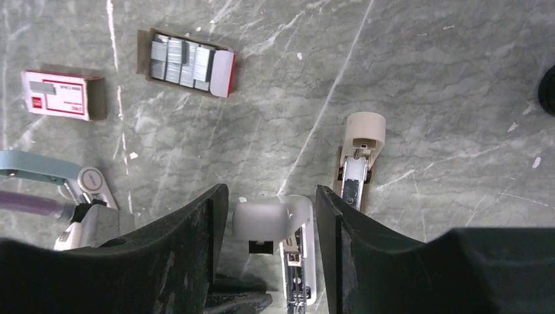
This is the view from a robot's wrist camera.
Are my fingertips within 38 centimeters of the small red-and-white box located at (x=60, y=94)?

yes

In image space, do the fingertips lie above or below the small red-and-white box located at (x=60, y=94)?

below

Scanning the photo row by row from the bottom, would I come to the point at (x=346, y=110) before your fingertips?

no

